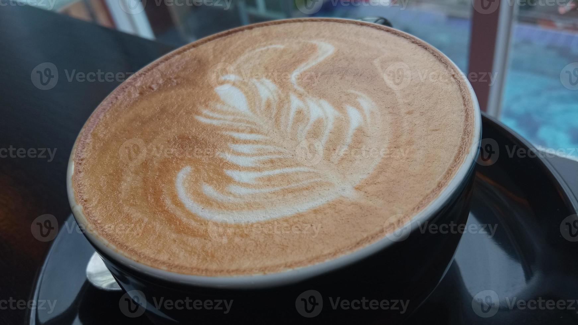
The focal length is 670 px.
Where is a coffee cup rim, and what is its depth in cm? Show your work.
Location: (292, 272)
Edges: (107, 257), (468, 173)
Span in pixels = √((468 − 107)² + (257 − 173)²) = 371 px
Actual span ≈ 8.2 cm
Depth = focal length × actual span ÷ span in pixels = 670 × 8.2 ÷ 371 = 14.8 cm
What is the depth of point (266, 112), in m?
0.196
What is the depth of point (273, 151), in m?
0.180
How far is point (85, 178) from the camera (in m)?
0.178
